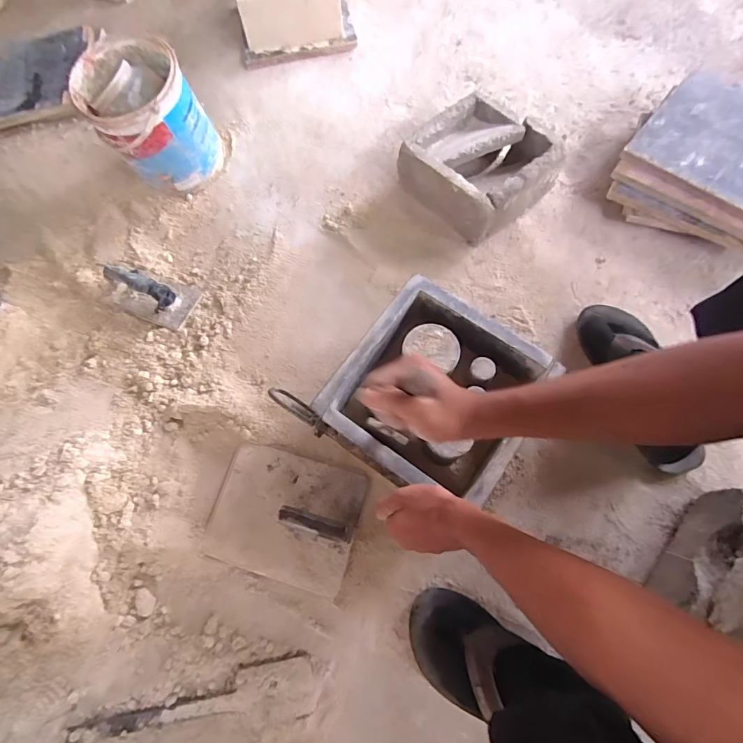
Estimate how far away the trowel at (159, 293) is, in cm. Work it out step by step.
Endpoints: (102, 270), (200, 299)
Real size ≈ 17.5 cm
Size in pixels = √((200 - 102)² + (299 - 270)²) = 102 px
Focal length ≈ 420 px
Distance from the camera = focal length · real size / size in pixels = 420 · 17.5 / 102 = 72.1 cm
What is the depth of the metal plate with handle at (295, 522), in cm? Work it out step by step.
Endpoints: (216, 497), (352, 537)
Real size ≈ 19.5 cm
Size in pixels = √((352 - 216)² + (537 - 497)²) = 142 px
Distance from the camera = focal length · real size / size in pixels = 420 · 19.5 / 142 = 57.7 cm
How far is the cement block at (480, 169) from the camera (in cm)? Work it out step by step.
Endpoints: (430, 119), (532, 206)
Real size ≈ 23.7 cm
Size in pixels = √((532 - 430)² + (206 - 119)²) = 134 px
Distance from the camera = focal length · real size / size in pixels = 420 · 23.7 / 134 = 74.3 cm
